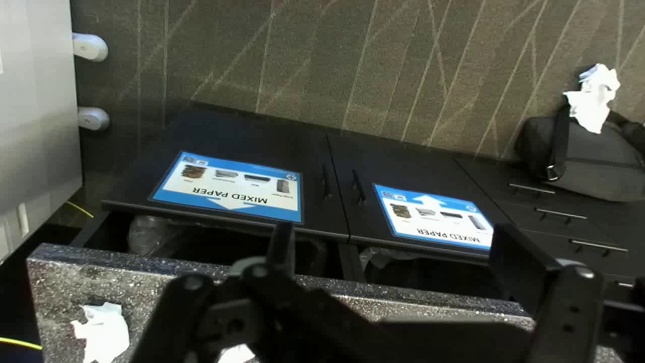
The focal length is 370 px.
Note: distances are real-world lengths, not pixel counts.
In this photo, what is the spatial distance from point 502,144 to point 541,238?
1.883 feet

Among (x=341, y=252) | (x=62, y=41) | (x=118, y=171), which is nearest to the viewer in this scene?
(x=341, y=252)

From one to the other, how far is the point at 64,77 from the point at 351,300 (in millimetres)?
1095

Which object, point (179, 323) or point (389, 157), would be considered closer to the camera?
point (179, 323)

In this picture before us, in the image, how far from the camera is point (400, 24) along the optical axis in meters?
1.16

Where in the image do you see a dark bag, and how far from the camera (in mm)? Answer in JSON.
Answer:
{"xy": [594, 161], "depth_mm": 1147}

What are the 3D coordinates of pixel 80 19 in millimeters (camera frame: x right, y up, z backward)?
(-727, 492, -1109)

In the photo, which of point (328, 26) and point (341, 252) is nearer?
point (341, 252)

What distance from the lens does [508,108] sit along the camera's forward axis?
1.30 metres

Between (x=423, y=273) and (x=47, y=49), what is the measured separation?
1.12 metres

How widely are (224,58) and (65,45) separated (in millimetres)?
444

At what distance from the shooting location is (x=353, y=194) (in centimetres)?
86.2

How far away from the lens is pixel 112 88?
1.21 meters

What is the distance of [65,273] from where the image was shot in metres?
0.50

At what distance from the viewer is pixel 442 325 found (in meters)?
0.09

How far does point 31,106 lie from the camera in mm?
952

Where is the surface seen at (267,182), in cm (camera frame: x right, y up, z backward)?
(-12.4, 0.2, -82.5)

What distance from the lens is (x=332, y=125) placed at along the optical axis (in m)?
1.31
